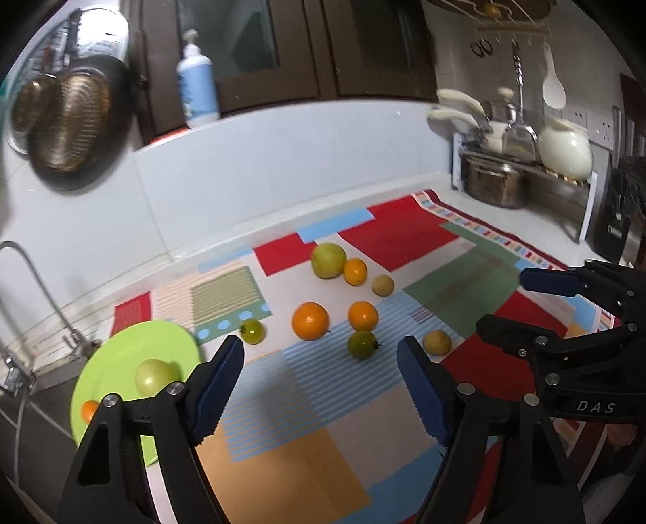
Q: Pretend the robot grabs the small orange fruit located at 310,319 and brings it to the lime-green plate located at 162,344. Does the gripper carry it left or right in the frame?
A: left
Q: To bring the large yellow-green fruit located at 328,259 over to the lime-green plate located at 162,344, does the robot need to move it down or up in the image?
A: down
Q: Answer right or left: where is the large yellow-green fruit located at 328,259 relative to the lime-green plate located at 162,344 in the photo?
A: right
